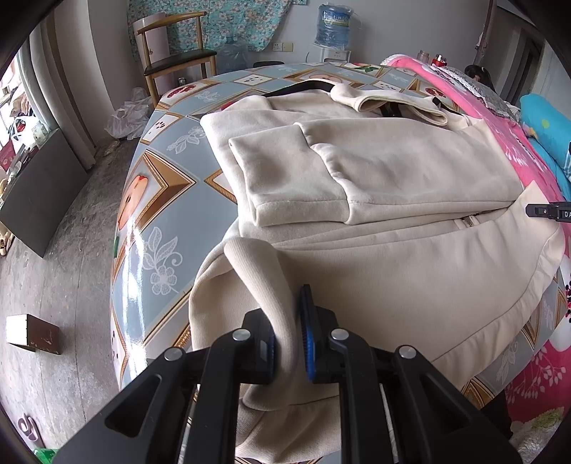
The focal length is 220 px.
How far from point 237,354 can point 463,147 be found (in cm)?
35.9

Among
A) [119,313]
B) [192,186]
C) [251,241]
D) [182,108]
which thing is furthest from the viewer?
[182,108]

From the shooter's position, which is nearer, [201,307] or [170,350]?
[170,350]

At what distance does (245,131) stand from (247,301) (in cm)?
16.2

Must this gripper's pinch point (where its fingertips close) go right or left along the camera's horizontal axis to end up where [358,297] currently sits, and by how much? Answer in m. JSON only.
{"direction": "right", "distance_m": 0.043}

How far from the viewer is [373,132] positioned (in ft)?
0.70

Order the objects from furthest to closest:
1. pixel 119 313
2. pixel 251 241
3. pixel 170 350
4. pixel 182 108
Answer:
pixel 182 108
pixel 119 313
pixel 251 241
pixel 170 350

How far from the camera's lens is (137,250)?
0.15 metres

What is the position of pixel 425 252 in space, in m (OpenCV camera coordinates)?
(0.100, 0.009, 0.135)

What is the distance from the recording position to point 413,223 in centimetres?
14.7

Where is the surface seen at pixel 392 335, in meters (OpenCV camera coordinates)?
(0.063, 0.056, 0.110)

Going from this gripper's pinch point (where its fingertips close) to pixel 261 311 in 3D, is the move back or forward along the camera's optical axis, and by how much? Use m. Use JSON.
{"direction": "back", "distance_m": 0.032}

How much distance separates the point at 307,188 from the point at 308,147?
5.4 cm

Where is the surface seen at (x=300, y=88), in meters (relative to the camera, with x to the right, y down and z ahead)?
(0.021, -0.212, 0.253)

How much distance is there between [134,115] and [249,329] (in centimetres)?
148.0

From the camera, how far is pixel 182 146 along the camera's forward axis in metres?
0.21

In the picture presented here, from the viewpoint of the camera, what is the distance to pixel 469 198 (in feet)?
0.49

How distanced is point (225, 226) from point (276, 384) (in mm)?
114

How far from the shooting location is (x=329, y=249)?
0.427 ft

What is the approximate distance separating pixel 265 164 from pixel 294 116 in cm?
10.3

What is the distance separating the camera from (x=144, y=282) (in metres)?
0.14

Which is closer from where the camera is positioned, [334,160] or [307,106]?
[334,160]

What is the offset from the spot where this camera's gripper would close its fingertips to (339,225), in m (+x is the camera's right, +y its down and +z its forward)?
(0.035, -0.044, 0.005)

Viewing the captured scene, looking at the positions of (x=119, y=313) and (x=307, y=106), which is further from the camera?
(x=307, y=106)

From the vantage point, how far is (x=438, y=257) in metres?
0.13

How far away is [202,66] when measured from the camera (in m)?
1.03

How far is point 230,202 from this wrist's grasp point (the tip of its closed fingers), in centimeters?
8.9
